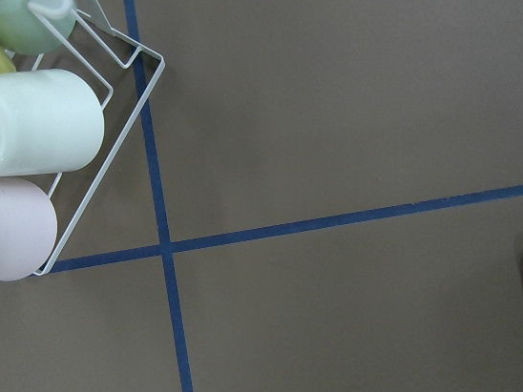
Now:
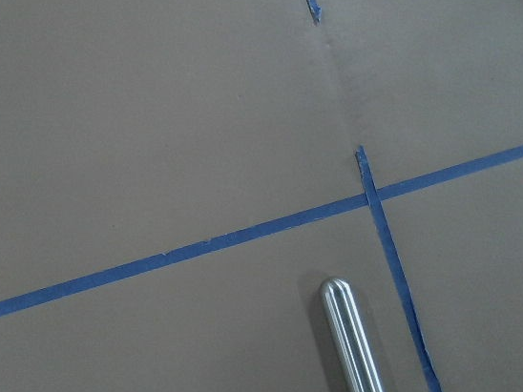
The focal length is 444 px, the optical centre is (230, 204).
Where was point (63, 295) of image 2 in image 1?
[335, 224]
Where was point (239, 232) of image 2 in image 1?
[472, 194]
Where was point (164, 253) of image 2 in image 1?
[413, 203]
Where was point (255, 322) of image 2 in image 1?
[477, 266]
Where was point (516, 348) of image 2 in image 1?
out of view
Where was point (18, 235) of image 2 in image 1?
[306, 175]
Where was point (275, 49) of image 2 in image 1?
[516, 50]
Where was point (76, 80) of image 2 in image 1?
[358, 61]
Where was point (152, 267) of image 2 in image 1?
[402, 213]
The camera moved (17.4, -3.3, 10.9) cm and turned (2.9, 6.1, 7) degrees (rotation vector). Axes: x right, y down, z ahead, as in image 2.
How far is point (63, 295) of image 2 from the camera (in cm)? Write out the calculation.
Same point in image 1: (335, 224)
Lens distortion: small
Without the rotation = (335, 224) rotated by (-2.9, -6.1, -7) degrees = (289, 236)
Disparity in x = 289 - 63 = 226 px
Pixels from centre = 289 - 230 = 59 px
Depth = (focal length * move right - pixels from centre * move ahead) / disparity = (444 * 17.4 - 59 * 10.9) / 226 = (7725.6 - 643.1) / 226 = 7082.5 / 226 = 31.3 cm
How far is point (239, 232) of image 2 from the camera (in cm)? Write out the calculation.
Same point in image 1: (472, 194)
Lens distortion: small
Without the rotation = (472, 194) rotated by (-2.9, -6.1, -7) degrees = (412, 191)
Disparity in x = 412 - 239 = 173 px
Pixels from centre = 412 - 230 = 182 px
Depth = (focal length * move right - pixels from centre * move ahead) / disparity = (444 * 17.4 - 182 * 10.9) / 173 = (7725.6 - 1983.8) / 173 = 5741.8 / 173 = 33.2 cm
